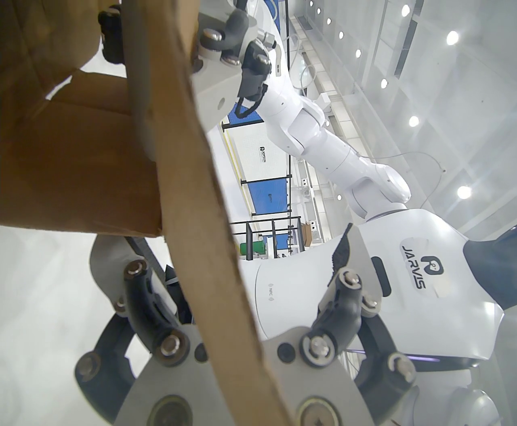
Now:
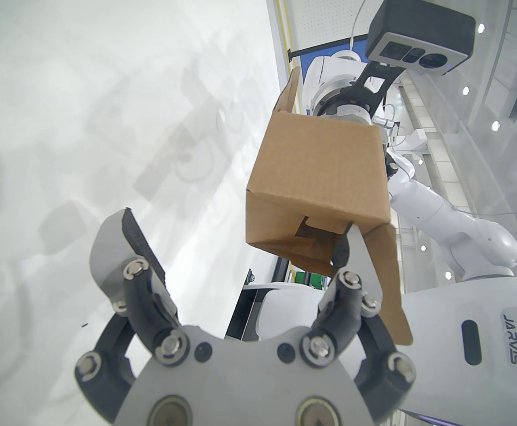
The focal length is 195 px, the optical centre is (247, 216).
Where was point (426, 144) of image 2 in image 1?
[330, 107]
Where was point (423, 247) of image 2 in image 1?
[339, 197]
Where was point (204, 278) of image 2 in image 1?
[92, 296]
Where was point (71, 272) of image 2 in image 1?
out of view
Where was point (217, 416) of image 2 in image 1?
on the gripper
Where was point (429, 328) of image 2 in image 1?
hidden
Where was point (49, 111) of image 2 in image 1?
out of view
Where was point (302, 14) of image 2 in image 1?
out of view
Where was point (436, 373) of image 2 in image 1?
hidden
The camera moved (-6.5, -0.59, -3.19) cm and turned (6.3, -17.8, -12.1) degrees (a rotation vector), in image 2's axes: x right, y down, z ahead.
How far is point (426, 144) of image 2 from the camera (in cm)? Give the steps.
In image 1: (330, 107)
Lens distortion: too large to triangulate
Depth ≈ 466.1 cm
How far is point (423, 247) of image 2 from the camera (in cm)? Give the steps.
In image 1: (339, 197)
Lens distortion: too large to triangulate
Depth ≈ 421.2 cm
